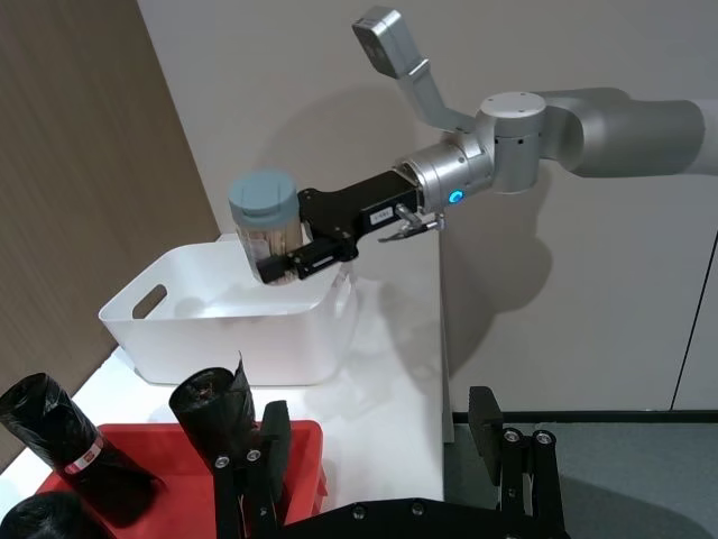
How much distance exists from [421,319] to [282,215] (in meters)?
0.359

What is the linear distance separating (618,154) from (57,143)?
68.4cm

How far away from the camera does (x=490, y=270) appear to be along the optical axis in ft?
3.252

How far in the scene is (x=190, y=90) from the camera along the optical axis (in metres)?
0.848

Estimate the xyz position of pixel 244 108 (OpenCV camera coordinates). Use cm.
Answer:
(-22.8, -30.2, 85.4)

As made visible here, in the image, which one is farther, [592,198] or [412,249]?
[592,198]

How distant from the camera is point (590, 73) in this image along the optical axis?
2.491 ft

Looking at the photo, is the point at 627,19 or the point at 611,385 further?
the point at 611,385

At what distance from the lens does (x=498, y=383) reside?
3.798ft

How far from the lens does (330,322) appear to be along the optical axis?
52.7 cm

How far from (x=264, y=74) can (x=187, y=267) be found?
0.389 meters

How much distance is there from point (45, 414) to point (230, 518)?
0.974 ft

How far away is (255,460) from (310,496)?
8.79 inches

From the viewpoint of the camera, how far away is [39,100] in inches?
22.87

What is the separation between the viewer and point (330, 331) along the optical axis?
0.529m

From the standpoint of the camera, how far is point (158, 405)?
0.554 metres

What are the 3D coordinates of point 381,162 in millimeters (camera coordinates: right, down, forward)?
(41, -203, 878)

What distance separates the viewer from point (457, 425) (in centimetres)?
129.1

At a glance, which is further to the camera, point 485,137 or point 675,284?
point 675,284

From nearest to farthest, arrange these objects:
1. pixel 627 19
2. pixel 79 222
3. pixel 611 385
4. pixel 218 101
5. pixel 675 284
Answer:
pixel 79 222 < pixel 627 19 < pixel 218 101 < pixel 675 284 < pixel 611 385

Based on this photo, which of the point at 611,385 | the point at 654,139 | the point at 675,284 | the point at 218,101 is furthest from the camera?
the point at 611,385

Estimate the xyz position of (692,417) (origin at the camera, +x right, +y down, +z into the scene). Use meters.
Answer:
(0.871, 0.401, 1.152)

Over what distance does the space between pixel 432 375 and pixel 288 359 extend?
6.76 inches
